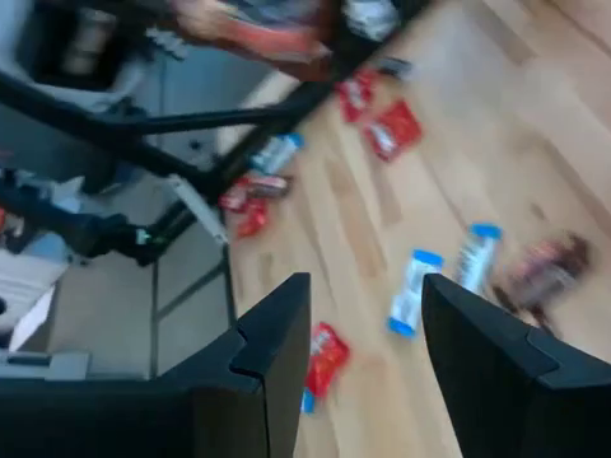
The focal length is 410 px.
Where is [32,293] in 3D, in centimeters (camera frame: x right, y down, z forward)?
(-245.6, 58.2, 390.3)

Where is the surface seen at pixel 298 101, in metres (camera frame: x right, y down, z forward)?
(-0.010, -0.212, 0.687)

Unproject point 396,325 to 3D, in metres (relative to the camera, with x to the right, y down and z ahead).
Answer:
(0.098, 0.103, 0.438)

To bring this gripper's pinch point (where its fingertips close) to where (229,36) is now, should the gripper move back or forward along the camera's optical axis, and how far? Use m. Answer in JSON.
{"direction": "forward", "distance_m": 0.094}

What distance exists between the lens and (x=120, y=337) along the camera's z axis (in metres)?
2.902

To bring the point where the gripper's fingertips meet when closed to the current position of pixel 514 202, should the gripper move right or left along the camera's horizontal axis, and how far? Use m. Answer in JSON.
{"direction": "right", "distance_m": 0.194}

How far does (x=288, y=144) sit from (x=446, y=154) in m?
0.291

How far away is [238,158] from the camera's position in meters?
0.796

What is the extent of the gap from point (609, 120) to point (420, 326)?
27.2 centimetres

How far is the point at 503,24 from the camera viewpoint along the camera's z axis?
1.591ft

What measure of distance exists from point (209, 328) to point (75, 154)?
4.235ft

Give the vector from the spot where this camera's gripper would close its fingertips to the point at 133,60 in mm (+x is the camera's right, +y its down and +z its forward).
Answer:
(-129, -126, 164)

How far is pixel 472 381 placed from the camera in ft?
0.252

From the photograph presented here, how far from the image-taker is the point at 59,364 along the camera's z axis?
4.588 ft

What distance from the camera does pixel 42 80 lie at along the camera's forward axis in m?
0.243

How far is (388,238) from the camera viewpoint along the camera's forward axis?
50.3cm

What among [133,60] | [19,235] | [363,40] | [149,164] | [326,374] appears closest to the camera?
[133,60]

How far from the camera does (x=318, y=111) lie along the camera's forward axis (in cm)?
69.3

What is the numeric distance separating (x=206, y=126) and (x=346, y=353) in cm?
42.7

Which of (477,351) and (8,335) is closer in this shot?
(477,351)

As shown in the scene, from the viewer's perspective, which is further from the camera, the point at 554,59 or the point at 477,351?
the point at 554,59

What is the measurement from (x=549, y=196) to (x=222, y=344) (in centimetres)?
40.3

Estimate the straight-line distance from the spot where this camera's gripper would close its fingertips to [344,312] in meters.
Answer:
0.416

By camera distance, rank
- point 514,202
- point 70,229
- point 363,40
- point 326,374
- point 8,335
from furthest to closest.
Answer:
point 8,335
point 70,229
point 363,40
point 326,374
point 514,202

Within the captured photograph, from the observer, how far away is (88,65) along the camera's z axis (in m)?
0.255

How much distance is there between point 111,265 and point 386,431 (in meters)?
3.462

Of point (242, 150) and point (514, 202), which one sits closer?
point (514, 202)
